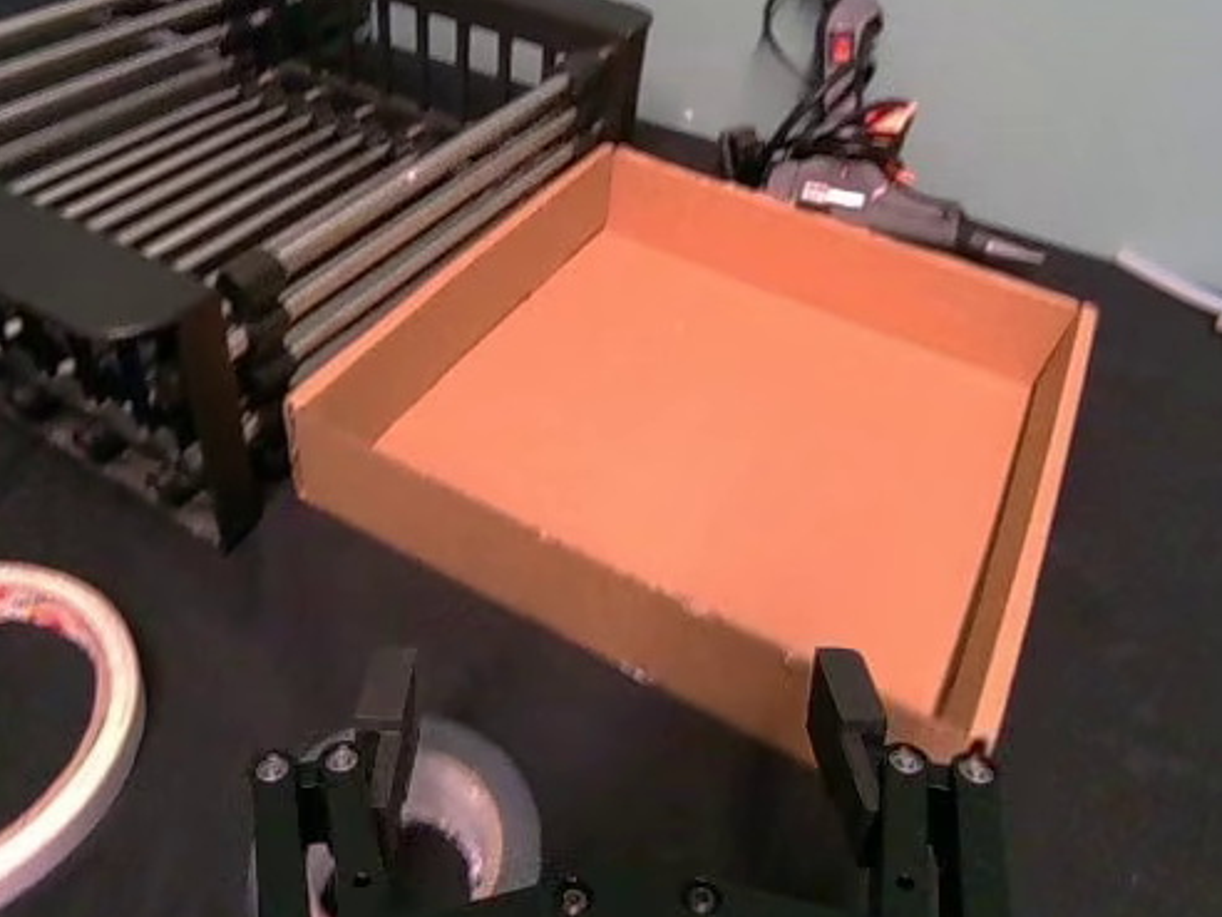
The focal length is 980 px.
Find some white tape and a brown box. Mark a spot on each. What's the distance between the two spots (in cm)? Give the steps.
White tape: pixel (108, 719), depth ≈ 23.0 cm
Brown box: pixel (701, 423), depth ≈ 34.4 cm
Difference in the image plane ≈ 16.8 cm
Depth difference = 34.4 - 23.0 = 11.4 cm
Total distance = √(difference in the image plane² + depth difference²) = √(16.8² + 11.4²) = 20.3 cm
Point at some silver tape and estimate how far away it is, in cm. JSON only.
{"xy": [468, 798], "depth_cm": 21.9}
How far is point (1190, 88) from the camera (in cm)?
39.8
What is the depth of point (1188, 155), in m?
0.412
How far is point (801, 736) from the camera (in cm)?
24.5
